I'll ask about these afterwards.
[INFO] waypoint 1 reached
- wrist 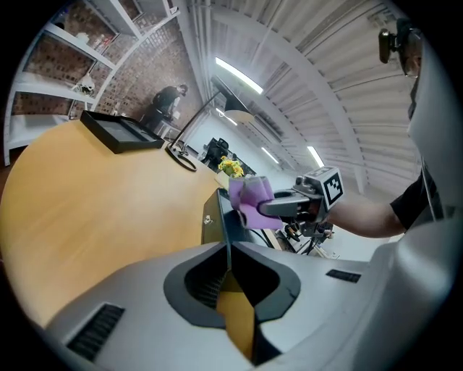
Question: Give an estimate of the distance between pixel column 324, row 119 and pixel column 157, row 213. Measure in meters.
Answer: 3.18 meters.

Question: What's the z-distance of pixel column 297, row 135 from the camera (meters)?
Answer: 3.00 meters.

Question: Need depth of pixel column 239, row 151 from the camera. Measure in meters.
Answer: 4.99 meters.

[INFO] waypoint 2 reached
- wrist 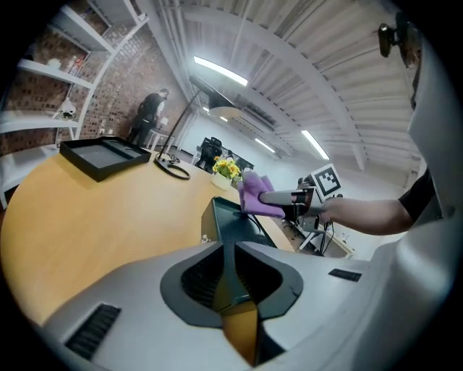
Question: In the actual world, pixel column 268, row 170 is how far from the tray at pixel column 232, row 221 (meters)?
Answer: 5.40 meters.

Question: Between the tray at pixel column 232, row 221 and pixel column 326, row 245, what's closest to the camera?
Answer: The tray at pixel column 232, row 221.

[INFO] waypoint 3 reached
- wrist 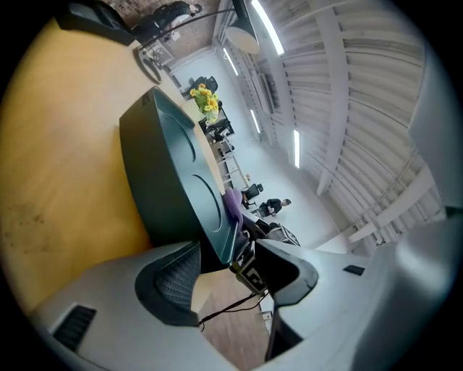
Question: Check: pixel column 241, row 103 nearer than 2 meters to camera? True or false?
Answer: False.

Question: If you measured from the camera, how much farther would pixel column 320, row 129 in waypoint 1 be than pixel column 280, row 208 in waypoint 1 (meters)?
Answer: 1.99 meters.

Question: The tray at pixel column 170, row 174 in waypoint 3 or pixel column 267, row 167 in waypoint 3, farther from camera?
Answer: Pixel column 267, row 167 in waypoint 3.

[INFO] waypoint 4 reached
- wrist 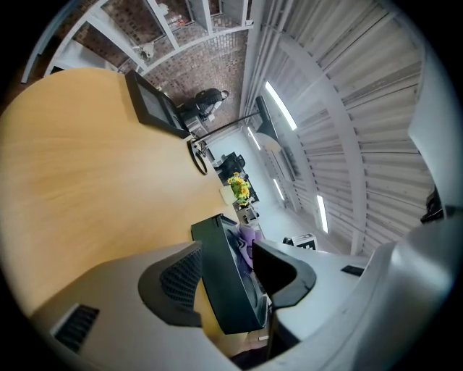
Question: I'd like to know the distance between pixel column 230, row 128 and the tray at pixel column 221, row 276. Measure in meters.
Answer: 5.55 meters.

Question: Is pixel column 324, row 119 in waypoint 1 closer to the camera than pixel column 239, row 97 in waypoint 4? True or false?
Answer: True.

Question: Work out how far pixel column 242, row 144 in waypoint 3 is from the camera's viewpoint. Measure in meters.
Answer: 5.16 meters.

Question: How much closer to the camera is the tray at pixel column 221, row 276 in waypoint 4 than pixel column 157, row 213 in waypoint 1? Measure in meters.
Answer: 0.03 meters.

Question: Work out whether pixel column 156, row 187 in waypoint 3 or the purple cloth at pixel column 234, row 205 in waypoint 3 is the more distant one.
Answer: The purple cloth at pixel column 234, row 205 in waypoint 3.

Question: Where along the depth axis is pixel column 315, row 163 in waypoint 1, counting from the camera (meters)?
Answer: 3.27 meters.

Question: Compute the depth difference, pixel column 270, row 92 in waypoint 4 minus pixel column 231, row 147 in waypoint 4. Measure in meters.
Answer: -3.12 meters.

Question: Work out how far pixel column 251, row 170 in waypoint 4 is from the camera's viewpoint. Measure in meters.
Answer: 5.10 meters.

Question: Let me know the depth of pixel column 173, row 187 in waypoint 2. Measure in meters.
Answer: 0.39 meters.

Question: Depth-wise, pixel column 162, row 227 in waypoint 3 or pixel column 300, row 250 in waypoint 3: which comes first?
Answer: Pixel column 300, row 250 in waypoint 3.

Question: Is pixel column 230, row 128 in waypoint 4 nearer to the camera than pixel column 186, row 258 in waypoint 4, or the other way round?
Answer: Pixel column 186, row 258 in waypoint 4.

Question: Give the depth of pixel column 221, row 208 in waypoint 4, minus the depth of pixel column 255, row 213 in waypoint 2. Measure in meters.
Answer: 0.33 meters.

